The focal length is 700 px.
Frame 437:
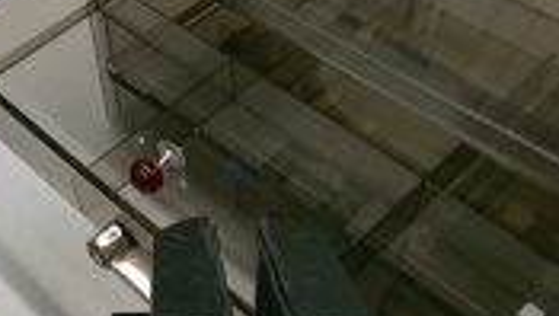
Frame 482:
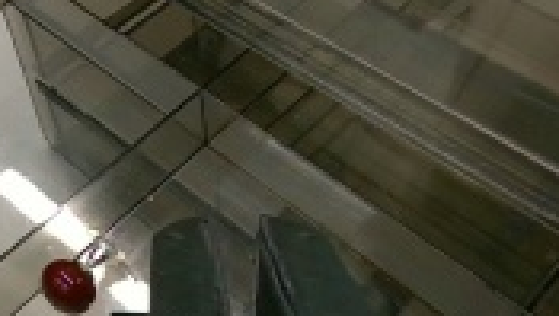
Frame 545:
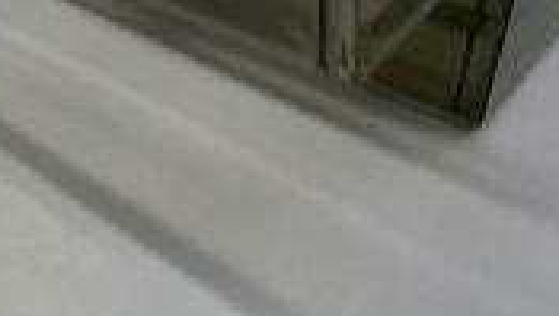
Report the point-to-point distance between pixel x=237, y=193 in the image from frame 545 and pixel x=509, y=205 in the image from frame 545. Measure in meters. 0.074
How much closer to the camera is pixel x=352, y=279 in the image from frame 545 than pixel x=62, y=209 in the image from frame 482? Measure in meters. 0.045
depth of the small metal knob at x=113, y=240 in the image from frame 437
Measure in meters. 0.177
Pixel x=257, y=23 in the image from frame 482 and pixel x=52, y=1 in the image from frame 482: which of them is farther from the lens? pixel x=52, y=1 in the image from frame 482
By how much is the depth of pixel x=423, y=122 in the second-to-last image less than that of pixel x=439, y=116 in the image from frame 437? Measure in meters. 0.067
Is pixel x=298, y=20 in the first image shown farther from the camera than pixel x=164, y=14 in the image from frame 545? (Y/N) N
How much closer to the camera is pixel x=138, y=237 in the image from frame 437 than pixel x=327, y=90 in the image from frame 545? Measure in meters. 0.057
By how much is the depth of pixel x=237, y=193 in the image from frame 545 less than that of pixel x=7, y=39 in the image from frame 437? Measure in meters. 0.034
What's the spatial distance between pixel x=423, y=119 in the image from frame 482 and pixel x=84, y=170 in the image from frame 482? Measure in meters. 0.152
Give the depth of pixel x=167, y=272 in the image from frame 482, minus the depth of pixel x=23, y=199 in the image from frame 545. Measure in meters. -0.115
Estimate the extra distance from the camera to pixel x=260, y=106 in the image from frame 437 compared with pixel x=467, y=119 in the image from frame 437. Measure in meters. 0.048
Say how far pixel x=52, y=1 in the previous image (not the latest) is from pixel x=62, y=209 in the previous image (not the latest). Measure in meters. 0.080
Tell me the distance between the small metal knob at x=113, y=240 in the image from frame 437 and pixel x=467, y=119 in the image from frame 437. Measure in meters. 0.094
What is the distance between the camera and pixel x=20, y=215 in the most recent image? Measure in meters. 0.200
